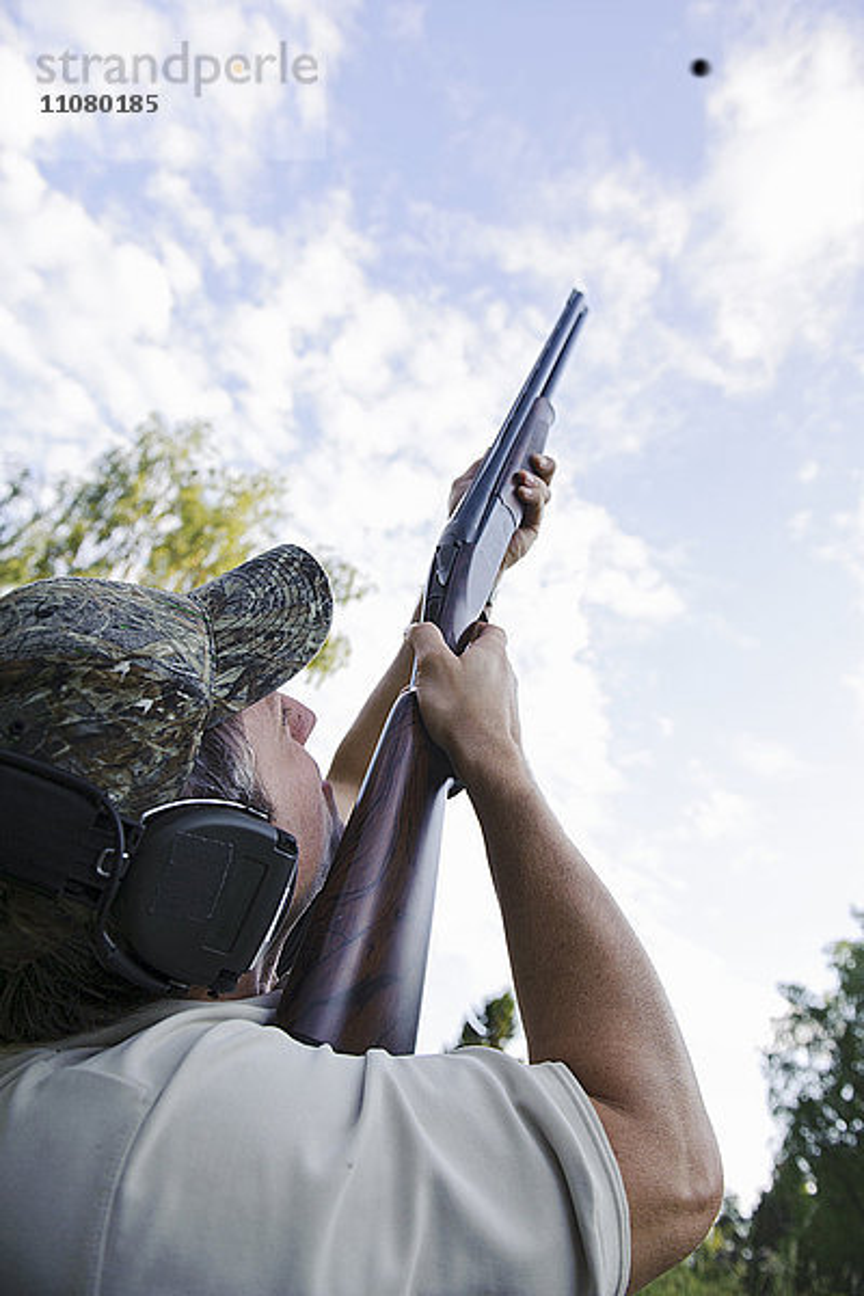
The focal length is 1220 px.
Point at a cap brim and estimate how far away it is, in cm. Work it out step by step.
Location: (264, 625)
Edges: (212, 722), (303, 549)
Size in the image = √((303 − 212)² + (722 − 549)²) = 195 px
Real size ≈ 10.0 cm
Distance from the camera = focal length × real size / size in the image = 1220 × 10.0 / 195 = 62.6 cm
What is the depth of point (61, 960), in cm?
53.3
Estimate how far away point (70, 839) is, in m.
0.49
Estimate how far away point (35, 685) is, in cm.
51.6
